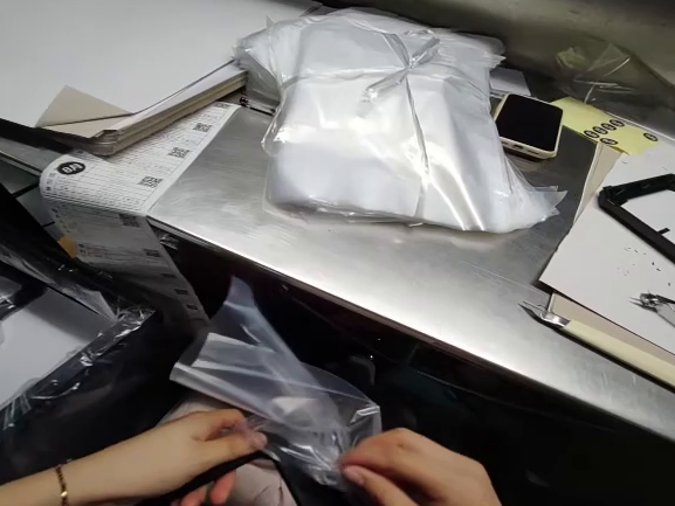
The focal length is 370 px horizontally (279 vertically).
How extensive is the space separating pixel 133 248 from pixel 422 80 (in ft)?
1.101

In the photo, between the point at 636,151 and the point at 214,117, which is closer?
the point at 214,117

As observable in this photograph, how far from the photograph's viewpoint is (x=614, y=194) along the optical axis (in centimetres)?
37.5

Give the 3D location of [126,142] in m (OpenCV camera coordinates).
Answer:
(-0.165, -0.115, 0.274)

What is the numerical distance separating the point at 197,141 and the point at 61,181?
0.118m

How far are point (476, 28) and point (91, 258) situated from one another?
61.9 centimetres

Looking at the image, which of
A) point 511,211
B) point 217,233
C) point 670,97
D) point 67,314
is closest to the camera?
point 217,233

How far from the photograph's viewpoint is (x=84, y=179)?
0.262m

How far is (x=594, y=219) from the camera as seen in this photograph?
1.186 feet

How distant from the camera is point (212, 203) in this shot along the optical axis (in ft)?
0.905

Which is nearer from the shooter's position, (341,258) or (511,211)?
(341,258)

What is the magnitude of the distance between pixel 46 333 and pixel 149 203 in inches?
12.52

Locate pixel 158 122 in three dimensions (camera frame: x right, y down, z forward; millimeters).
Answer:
(-149, -144, 296)

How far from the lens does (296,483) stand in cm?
22.7

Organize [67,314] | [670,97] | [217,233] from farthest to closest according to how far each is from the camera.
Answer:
1. [670,97]
2. [67,314]
3. [217,233]

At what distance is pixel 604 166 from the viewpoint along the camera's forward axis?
0.428 meters

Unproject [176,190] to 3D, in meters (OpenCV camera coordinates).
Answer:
(-0.126, -0.065, 0.277)

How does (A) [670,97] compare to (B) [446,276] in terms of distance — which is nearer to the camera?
(B) [446,276]

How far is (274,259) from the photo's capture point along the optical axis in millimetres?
258

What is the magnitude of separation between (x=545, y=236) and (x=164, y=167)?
0.325 meters

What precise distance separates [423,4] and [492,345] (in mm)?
604

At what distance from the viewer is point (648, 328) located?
282 millimetres

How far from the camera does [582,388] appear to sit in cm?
24.3
